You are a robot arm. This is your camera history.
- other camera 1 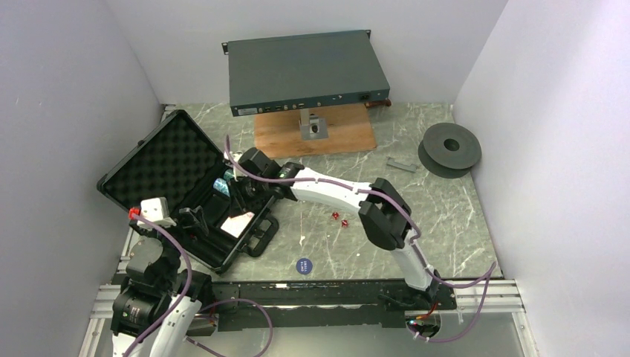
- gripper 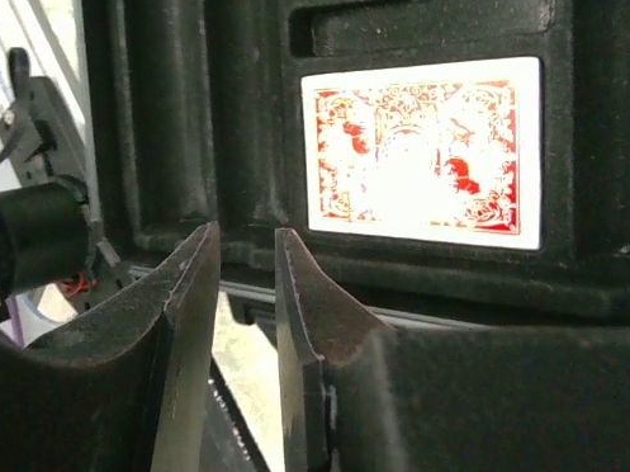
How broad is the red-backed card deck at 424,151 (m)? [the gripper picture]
0.090 meters
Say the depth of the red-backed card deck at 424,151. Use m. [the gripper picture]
0.202 meters
